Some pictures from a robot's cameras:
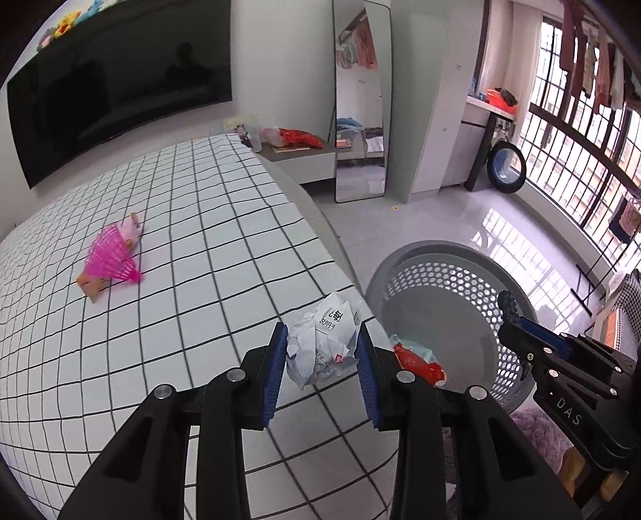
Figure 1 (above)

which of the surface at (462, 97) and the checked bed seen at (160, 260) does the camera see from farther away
the surface at (462, 97)

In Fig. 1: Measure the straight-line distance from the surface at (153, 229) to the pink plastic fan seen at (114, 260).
10.2 cm

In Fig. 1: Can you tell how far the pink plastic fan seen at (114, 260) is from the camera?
19.9 cm

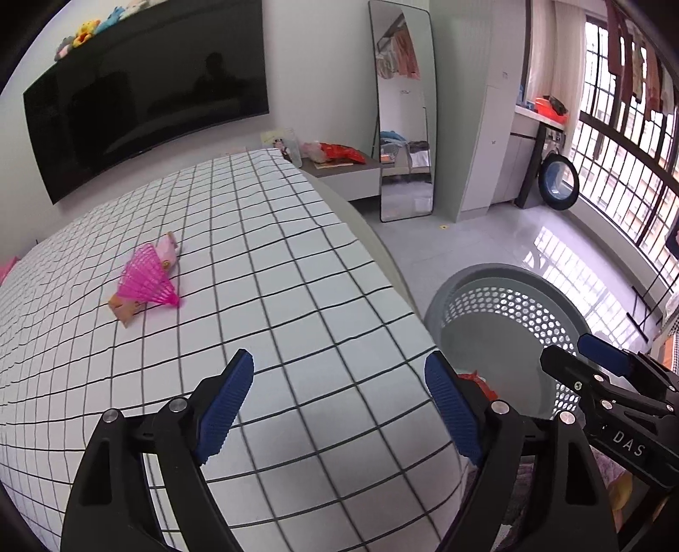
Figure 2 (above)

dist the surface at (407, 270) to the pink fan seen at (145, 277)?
125.4 cm

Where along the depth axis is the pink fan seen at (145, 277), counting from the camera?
20.9 cm

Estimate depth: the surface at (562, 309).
27.8 cm

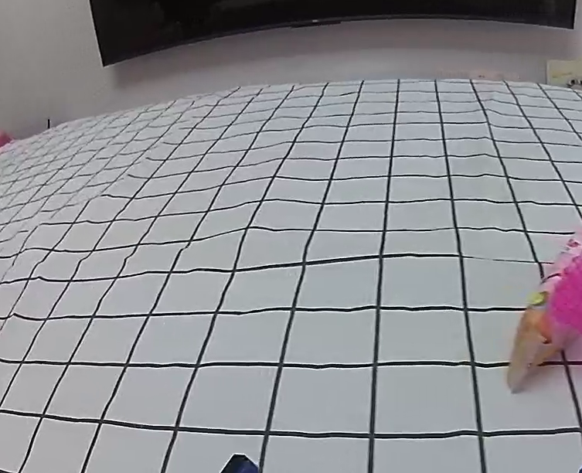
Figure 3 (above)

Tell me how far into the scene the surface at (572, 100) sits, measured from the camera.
50.0 cm

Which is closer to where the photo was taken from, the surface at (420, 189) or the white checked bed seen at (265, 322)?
the white checked bed seen at (265, 322)

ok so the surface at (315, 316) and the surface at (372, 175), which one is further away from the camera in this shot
the surface at (372, 175)

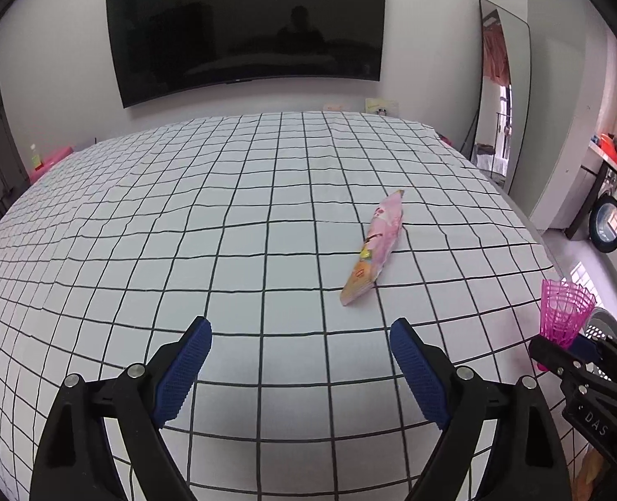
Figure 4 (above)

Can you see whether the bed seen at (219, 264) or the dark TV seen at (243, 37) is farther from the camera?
the dark TV

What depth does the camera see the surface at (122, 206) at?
28.9 cm

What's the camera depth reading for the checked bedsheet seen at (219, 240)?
24.2 cm

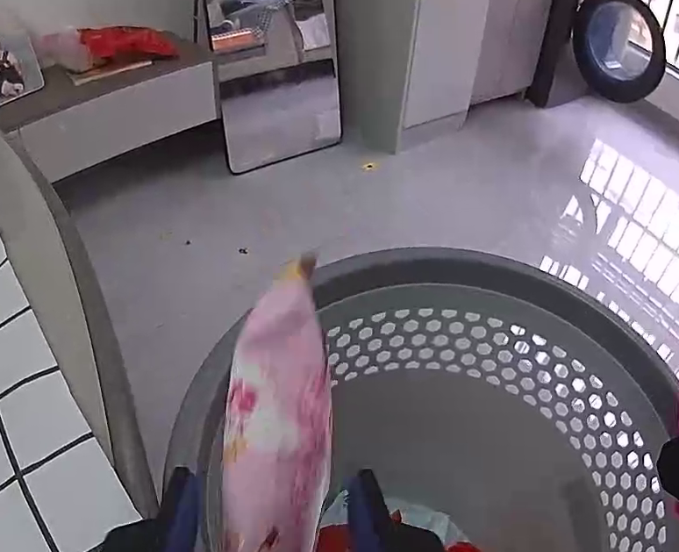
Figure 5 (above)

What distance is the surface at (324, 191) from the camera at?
155.9 cm

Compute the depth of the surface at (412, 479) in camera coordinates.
41.6 cm

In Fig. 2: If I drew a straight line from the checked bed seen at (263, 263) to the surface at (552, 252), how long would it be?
211.0 cm

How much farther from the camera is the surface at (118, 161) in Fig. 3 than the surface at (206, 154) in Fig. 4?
15.0 cm

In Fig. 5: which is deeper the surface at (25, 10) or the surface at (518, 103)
the surface at (518, 103)

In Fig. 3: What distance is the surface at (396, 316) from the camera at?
24.0 cm

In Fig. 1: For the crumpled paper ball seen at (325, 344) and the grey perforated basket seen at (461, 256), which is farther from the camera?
the grey perforated basket

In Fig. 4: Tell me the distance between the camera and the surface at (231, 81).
101.9 cm

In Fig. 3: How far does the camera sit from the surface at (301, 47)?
135.1 cm

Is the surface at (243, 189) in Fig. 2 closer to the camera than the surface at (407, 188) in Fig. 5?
yep

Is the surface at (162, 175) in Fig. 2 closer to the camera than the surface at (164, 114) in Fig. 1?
nope

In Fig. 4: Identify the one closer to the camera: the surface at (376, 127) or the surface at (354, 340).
the surface at (354, 340)

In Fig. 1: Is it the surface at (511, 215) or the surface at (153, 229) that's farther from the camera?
the surface at (511, 215)

